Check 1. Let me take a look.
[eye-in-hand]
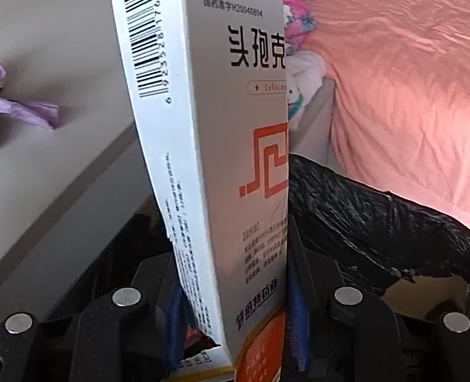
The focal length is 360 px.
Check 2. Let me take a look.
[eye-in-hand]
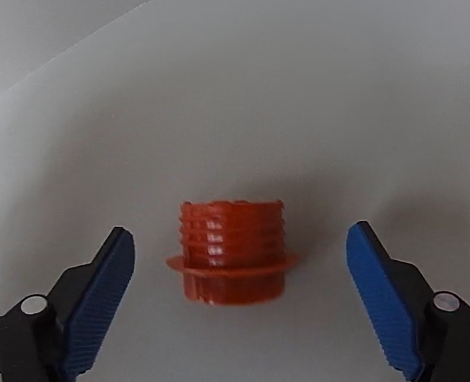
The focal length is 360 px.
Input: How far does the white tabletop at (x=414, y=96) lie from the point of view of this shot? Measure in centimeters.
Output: 16.3 centimeters.
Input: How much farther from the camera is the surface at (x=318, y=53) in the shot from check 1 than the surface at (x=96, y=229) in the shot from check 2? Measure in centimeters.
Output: 60.3 centimeters.
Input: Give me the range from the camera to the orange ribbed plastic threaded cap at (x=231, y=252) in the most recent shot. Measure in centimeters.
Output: 10.6 centimeters.
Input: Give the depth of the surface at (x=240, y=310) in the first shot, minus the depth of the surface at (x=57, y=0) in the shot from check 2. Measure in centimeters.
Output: -13.1 centimeters.
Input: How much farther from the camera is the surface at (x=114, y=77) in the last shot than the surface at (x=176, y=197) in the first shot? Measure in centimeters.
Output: 14.3 centimeters.
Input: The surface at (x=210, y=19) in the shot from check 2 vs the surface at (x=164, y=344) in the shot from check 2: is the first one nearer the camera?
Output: No.
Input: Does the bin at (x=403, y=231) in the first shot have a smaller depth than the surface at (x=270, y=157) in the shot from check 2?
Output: No.
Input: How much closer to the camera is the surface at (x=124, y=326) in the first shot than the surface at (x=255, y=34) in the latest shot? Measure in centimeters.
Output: 13.9 centimeters.
